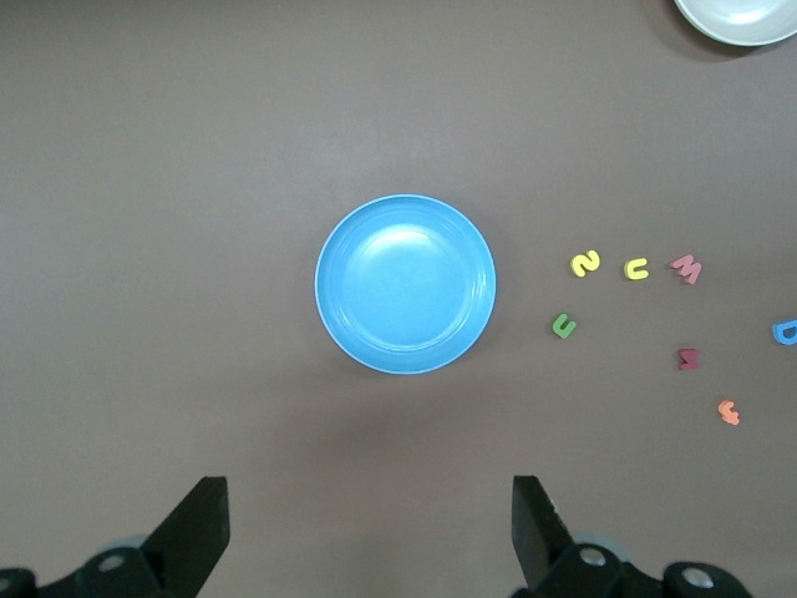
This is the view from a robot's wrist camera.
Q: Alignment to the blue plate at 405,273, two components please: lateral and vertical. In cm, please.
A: right 1.3 centimeters / up 6.3 centimeters
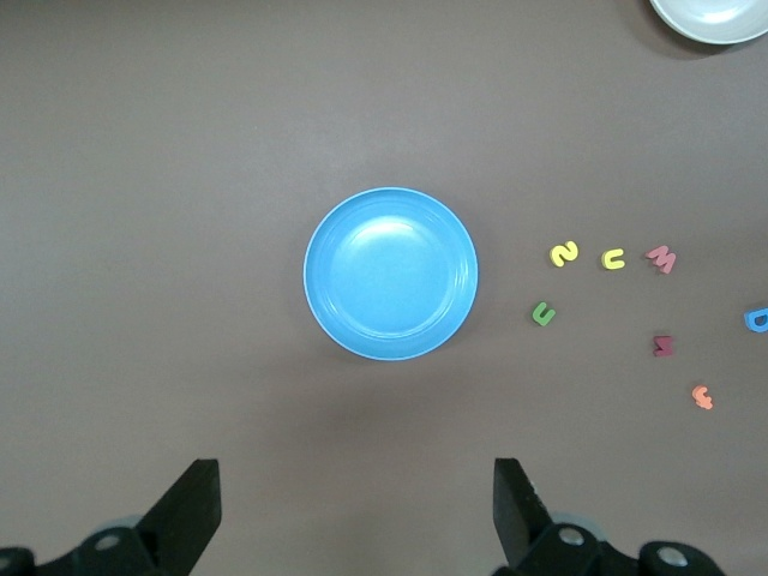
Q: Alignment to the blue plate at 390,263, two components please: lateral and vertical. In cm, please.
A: right 1.3 centimeters / up 6.3 centimeters
